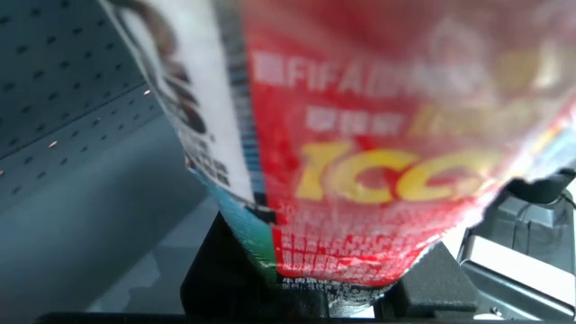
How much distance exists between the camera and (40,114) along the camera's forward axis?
0.957 ft

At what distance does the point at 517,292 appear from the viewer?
389 mm

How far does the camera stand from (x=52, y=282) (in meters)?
0.263

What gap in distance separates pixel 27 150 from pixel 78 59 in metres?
0.105

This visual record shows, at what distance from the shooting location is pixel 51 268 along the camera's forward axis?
0.270 m

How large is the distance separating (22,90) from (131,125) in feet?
0.383

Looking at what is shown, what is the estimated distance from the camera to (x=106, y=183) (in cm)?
33.5

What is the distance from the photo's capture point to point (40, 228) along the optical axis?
0.291m

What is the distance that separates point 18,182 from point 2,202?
0.023 m

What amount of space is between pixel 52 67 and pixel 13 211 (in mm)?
153

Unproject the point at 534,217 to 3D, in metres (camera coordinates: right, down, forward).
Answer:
(0.389, 0.082, 0.459)

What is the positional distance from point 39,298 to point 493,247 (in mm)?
547

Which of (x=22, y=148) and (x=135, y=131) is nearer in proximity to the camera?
(x=22, y=148)

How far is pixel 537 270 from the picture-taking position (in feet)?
1.325

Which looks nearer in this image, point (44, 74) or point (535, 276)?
point (44, 74)

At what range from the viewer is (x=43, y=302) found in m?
0.251

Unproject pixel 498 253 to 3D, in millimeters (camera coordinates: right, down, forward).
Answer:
(304, 127, 420)

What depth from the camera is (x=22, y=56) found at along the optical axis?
26.3 cm

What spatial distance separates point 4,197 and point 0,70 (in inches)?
4.94

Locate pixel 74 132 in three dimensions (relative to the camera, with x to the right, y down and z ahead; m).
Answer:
(-0.239, -0.037, 0.326)
